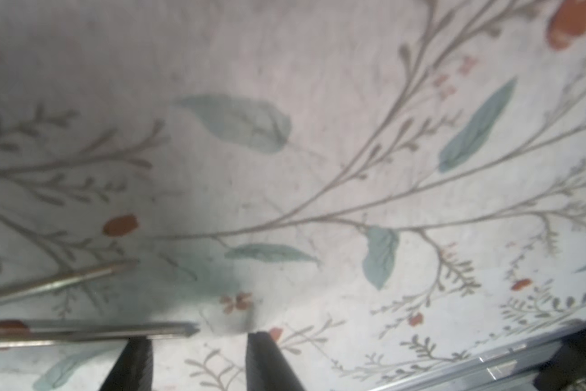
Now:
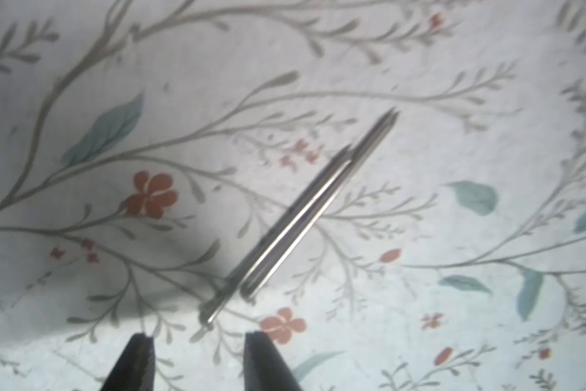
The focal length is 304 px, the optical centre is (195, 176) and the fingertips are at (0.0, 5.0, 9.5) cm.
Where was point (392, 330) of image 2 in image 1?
[177, 320]
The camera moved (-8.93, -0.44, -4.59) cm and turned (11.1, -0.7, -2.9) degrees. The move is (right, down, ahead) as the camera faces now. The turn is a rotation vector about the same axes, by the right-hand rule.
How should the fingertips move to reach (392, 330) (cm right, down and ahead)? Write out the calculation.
Same point in image 1: (177, 320)
Lens distortion: small
With the camera's turn undone = (177, 320) rotated by (-11.1, 0.7, 2.9) degrees = (169, 399)
Shift in x = 169 - 392 = -223 px
Pixels from centre = 169 - 195 = -26 px
Depth = (focal length * move right - pixels from centre * move ahead) / shift = (304 * (-8.93) - (-26) * (-4.59)) / (-223) = (-2714.72 - 119.34) / (-223) = -2834.06 / (-223) = 12.7 cm
Right of the camera ≈ 8.2 cm
Down from the camera ≈ 6.0 cm
Offset = (right, down, depth) - fingertips = (8.2, 6.0, 12.7) - (0.0, 5.0, 9.5) = (8.2, 1.0, 3.2) cm
If I closed now, would that point be between the fingertips? no
